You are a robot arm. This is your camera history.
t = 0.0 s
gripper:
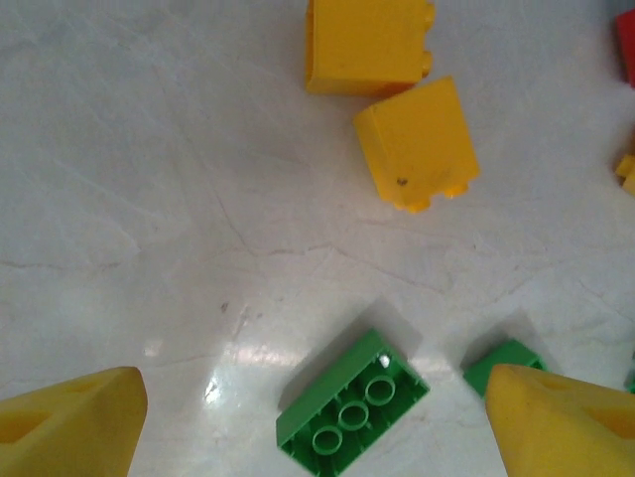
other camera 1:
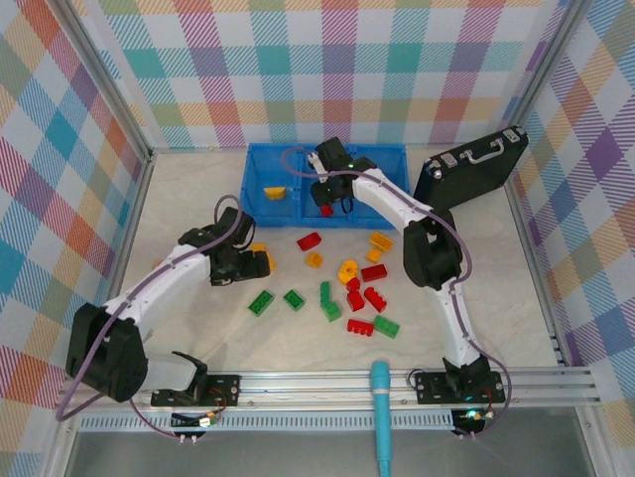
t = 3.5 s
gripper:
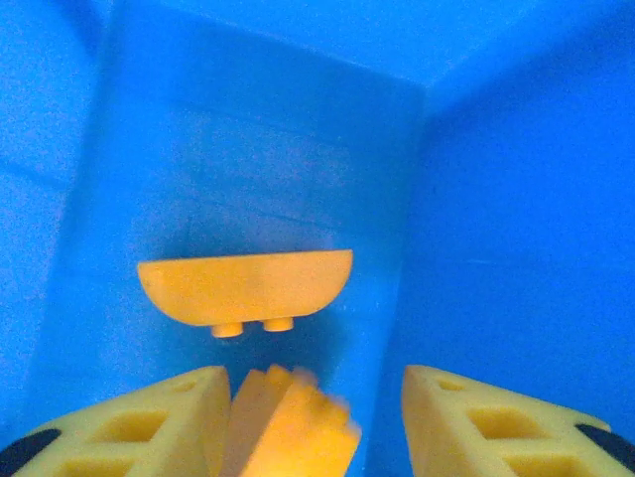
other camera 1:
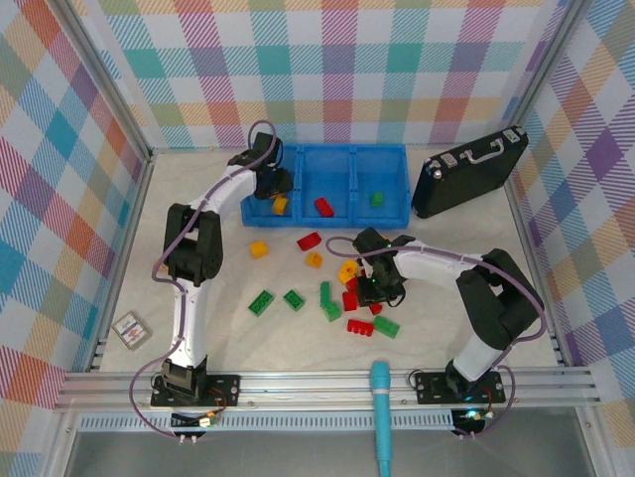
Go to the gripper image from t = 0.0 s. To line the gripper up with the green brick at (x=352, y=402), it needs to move 0.7 inches to the right.
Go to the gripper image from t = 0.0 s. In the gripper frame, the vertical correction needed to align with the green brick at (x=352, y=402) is 2.5 inches down.
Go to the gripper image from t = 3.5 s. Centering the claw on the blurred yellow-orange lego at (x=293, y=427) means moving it 0.2 inches to the left and 1.0 inches down.
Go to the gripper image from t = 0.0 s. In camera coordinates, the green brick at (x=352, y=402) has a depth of 6.5 inches.
